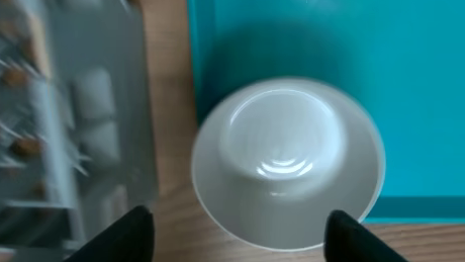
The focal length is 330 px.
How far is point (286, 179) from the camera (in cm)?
25.7
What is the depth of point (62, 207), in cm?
16.5
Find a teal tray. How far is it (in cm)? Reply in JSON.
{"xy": [342, 4], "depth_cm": 22.2}
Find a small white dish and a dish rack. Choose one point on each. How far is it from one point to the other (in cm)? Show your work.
Small white dish: at (290, 156), depth ≈ 25.0 cm
Dish rack: at (35, 148), depth ≈ 25.9 cm
Difference in the image plane ≈ 20.0 cm
Depth difference = 25.9 - 25.0 = 0.9 cm
Straight-line distance = sqrt(difference in the image plane^2 + depth difference^2) = sqrt(20.0^2 + 0.9^2) = 20.0 cm
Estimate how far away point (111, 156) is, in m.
0.202
